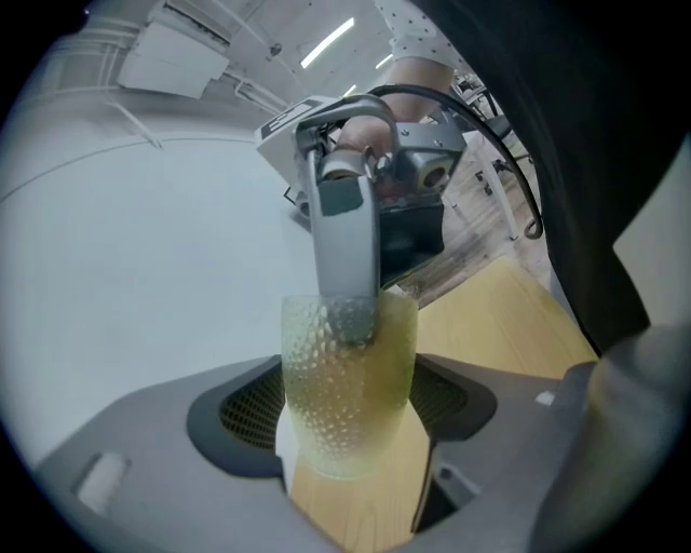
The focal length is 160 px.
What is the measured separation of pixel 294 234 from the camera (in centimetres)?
88.4

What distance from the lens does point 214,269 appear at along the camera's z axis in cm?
44.8

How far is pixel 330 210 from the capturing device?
72 millimetres

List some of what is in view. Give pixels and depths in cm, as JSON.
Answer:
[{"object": "translucent yellow-green cup", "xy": [349, 388], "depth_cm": 5.7}]

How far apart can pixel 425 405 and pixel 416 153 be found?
0.141 meters

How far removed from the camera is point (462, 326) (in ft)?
0.800

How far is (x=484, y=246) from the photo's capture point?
1.214 metres

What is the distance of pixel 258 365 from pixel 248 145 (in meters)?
1.935

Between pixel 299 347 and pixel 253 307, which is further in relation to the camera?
pixel 253 307

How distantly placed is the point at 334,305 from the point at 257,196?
1.059m

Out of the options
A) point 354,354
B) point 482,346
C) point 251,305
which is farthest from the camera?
point 251,305

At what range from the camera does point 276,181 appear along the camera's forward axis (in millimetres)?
1134

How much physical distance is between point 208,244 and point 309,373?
0.638 m

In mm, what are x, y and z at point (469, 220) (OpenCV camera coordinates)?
(1299, -583, 1417)

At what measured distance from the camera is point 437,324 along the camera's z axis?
0.940ft

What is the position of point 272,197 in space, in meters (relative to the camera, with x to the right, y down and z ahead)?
(-0.472, -0.521, 0.958)

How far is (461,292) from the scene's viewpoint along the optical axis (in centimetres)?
28.2

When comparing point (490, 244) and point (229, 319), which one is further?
point (490, 244)
